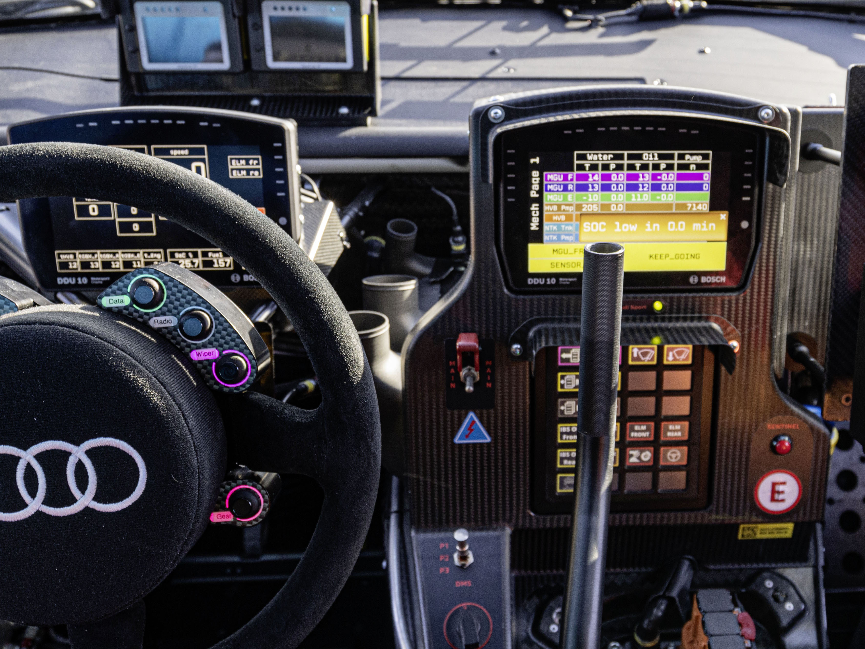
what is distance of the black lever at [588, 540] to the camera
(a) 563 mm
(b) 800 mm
(b)

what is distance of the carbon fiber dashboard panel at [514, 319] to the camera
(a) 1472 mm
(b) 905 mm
(b)

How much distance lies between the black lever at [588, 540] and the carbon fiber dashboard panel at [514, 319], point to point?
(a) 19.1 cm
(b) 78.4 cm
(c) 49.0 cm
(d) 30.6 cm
(a)

